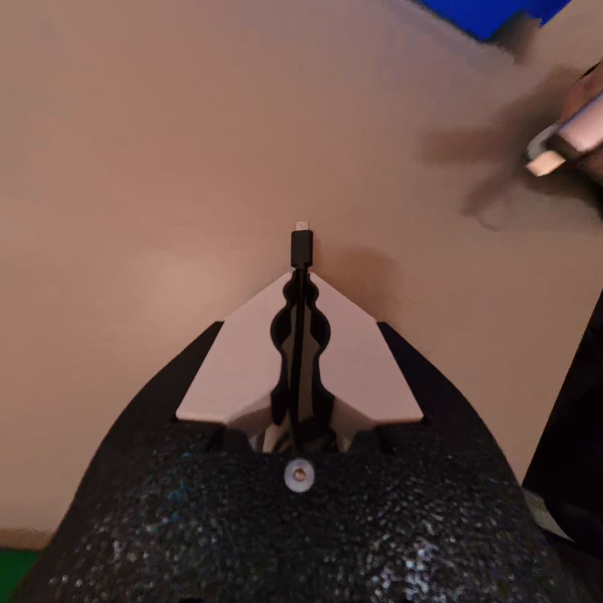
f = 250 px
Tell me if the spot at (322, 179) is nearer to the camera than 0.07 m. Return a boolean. false
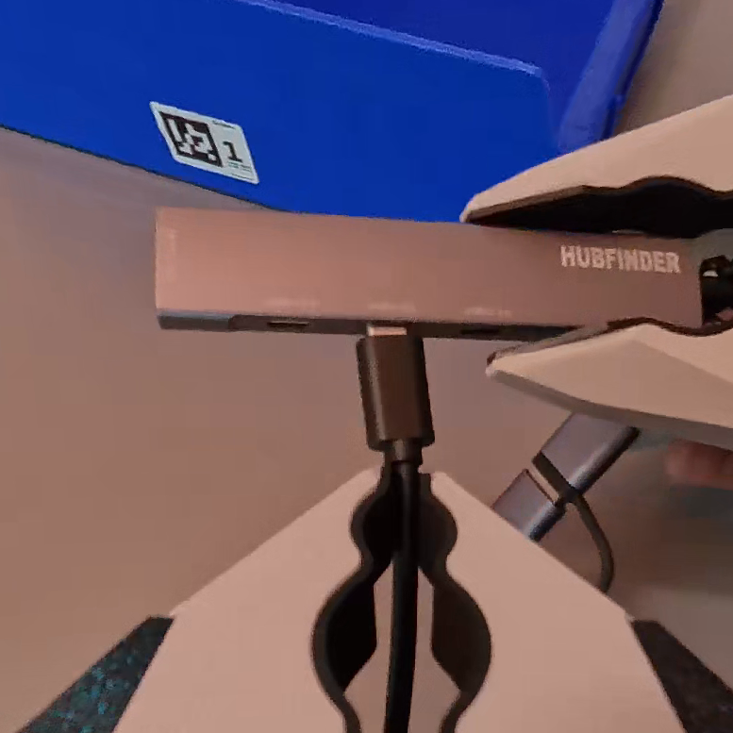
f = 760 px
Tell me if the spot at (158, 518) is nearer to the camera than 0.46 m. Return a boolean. true
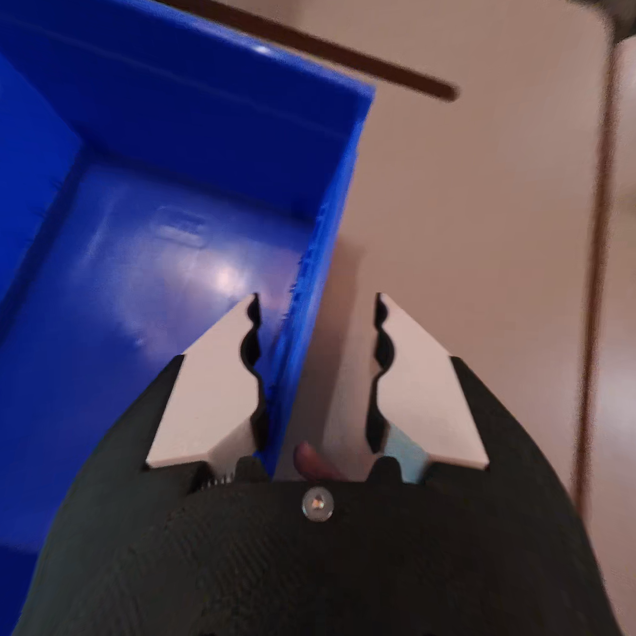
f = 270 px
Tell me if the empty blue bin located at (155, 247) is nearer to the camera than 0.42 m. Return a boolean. true
